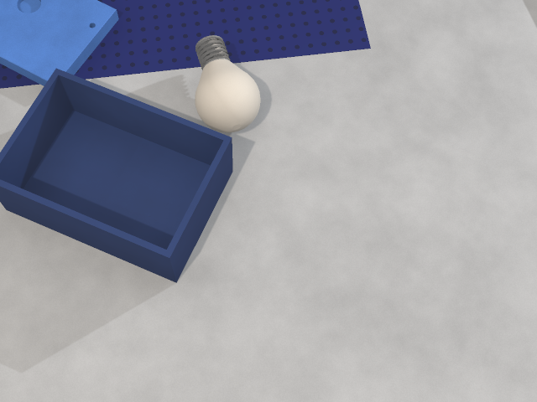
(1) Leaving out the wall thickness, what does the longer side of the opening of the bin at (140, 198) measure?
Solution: Around 14.3 centimeters.
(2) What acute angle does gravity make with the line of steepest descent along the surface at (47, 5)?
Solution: Around 90 degrees.
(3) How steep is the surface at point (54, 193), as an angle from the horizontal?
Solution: Around 0 degrees.
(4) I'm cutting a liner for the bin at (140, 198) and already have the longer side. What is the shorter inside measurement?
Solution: Around 9.7 centimeters.
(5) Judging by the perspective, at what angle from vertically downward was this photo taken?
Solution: Around 24 degrees.
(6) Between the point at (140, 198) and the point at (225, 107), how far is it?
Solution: Around 10.1 centimeters.
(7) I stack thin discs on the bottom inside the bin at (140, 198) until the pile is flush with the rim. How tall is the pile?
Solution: Around 5.3 centimeters.
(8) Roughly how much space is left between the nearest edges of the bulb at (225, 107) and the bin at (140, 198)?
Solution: Around 1.9 centimeters.
